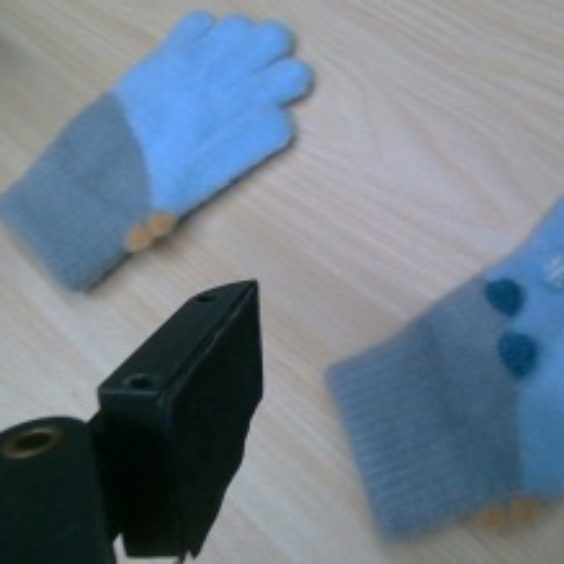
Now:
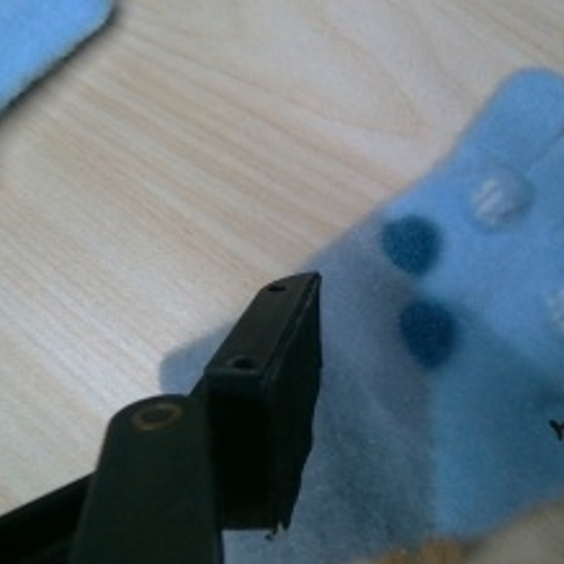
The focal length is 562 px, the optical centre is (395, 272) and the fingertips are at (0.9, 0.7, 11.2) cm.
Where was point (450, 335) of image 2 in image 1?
[531, 357]
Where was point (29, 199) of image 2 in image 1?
[222, 257]
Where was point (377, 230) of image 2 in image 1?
[480, 286]
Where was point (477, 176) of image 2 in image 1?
[547, 255]
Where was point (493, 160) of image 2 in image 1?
[557, 246]
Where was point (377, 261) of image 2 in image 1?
[481, 307]
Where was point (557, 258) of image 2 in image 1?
out of view
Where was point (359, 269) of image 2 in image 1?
[467, 312]
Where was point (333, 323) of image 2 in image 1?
[448, 347]
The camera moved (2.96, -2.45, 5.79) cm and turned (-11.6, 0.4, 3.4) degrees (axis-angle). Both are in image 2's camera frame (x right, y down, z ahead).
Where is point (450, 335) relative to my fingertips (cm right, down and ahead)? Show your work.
In image 1: (531, 357)
Lens distortion: small
Corrected for the turn = (531, 357) rotated by (11.6, -0.4, -3.4) degrees = (527, 235)
Shift in y = 235 − 335 = -100 px
Pixels from centre = 235 − 272 = -37 px
Depth = (focal length × move down − pixels from centre × move ahead) / shift = (562 × (-2.45) − (-37) × 5.79) / (-100) = (-1376.9 − (-214.23)) / (-100) = -1162.67 / (-100) = 11.6 cm
Right of the camera = (x − centre x) × depth / focal length = (450 − 395) × 11.6 / 562 = 1.1 cm
Down from the camera = (y − centre y) × depth / focal length = (335 − 272) × 11.6 / 562 = 1.3 cm
Offset = (right, down, depth) − fingertips = (1.1, 1.3, 11.6) − (0.9, 0.7, 11.2) = (0.2, 0.6, 0.4) cm
Is that point where the fingertips would close? yes
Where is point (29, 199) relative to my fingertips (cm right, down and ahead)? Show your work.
In image 1: (222, 257)
Lens distortion: small
Corrected for the turn = (222, 257) rotated by (11.6, -0.4, -3.4) degrees = (209, 152)
Shift in x = 209 − 29 = 180 px
Pixels from centre = 209 − 395 = -186 px
Depth = (focal length × move right − pixels from centre × move ahead) / shift = (562 × 2.96 − (-186) × 5.79) / 180 = (1663.52 − (-1076.94)) / 180 = 2740.46 / 180 = 15.2 cm
Right of the camera = (x − centre x) × depth / focal length = (29 − 395) × 15.2 / 562 = -9.9 cm
Down from the camera = (y − centre y) × depth / focal length = (199 − 272) × 15.2 / 562 = -2.0 cm
Offset = (right, down, depth) − fingertips = (-9.9, -2.0, 15.2) − (0.9, 0.7, 11.2) = (-10.8, -2.7, 4.0) cm
Is that point where the fingertips would close? no
